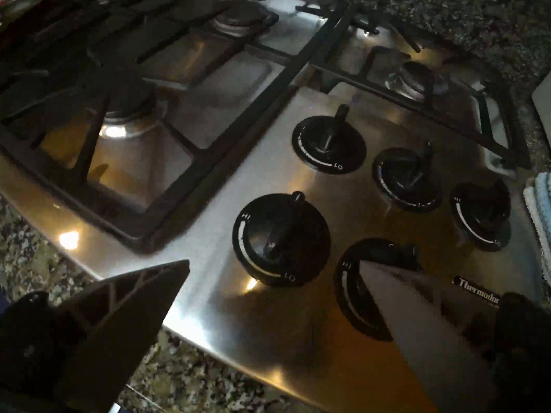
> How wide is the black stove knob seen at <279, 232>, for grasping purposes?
To grasp the black stove knob seen at <279, 232>, the gripper must open about 6.7 cm.
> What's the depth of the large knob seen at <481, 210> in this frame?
Relative to the camera, the large knob seen at <481, 210> sits at a depth of 19.4 cm.
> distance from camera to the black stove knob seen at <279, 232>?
By my estimate, the black stove knob seen at <279, 232> is 17.2 cm from the camera.
